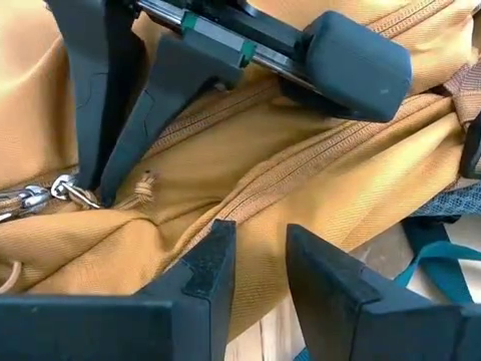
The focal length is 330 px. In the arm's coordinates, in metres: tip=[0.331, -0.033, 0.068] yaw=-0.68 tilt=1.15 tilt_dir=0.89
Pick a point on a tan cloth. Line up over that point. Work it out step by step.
Tan cloth: pixel (261, 164)
Where the gripper would land: (258, 273)
Error right in the image ≈ 0.003 m
Error up in the image ≈ 0.044 m
Image right, in the arm's axes = (cos(yaw), sin(yaw)) = (cos(-0.68), sin(-0.68)) = (0.778, -0.629)
Image up, in the arm's axes = (-sin(yaw), cos(yaw)) = (0.629, 0.778)
Move = error right × image right + error up × image up = 0.003 × (0.778, -0.629) + 0.044 × (0.629, 0.778) = (0.030, 0.032) m
Goal = tip + move = (0.331, -0.033) + (0.030, 0.032) = (0.361, -0.001) m
Distance to move = √(0.030² + 0.032²) = 0.044 m
Already lined up (within 0.02 m)? 0.044 ≥ 0.02, so no
